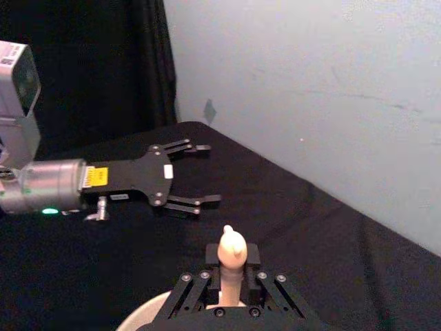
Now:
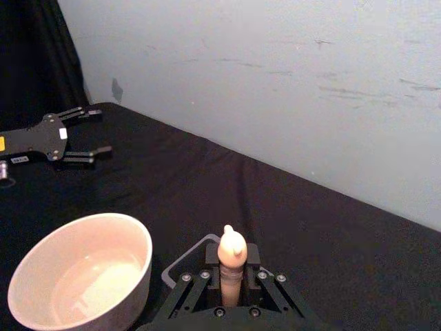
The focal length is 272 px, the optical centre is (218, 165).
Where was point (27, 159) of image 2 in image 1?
[126, 197]
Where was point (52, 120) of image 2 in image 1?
[157, 152]
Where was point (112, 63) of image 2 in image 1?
[210, 84]
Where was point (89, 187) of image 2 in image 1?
[178, 225]
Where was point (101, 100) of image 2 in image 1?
[190, 119]
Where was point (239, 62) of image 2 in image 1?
[384, 101]
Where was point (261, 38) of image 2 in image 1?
[432, 75]
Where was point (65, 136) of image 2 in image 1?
[170, 176]
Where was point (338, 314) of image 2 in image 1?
out of view
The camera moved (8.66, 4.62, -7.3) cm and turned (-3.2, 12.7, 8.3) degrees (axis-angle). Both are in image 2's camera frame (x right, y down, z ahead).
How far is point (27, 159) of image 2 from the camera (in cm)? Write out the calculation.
In image 1: (126, 197)
Lens distortion: small
Corrected for the turn = (126, 197) rotated by (3.2, -12.7, -8.3) degrees = (59, 203)
Shift in y = 203 - 159 = 44 px
Pixels from centre = 203 - 165 = 38 px
Depth = (focal length * move down - pixels from centre * move ahead) / shift = (272 * 4.62 - 38 * (-7.3)) / 44 = (1256.64 - (-277.4)) / 44 = 1534.04 / 44 = 34.9 cm
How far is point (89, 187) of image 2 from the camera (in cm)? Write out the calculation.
In image 1: (178, 225)
Lens distortion: small
Corrected for the turn = (178, 225) rotated by (3.2, -12.7, -8.3) degrees = (123, 222)
Shift in y = 222 - 187 = 35 px
Pixels from centre = 222 - 165 = 57 px
Depth = (focal length * move down - pixels from centre * move ahead) / shift = (272 * 4.62 - 57 * (-7.3)) / 35 = (1256.64 - (-416.1)) / 35 = 1672.74 / 35 = 47.8 cm
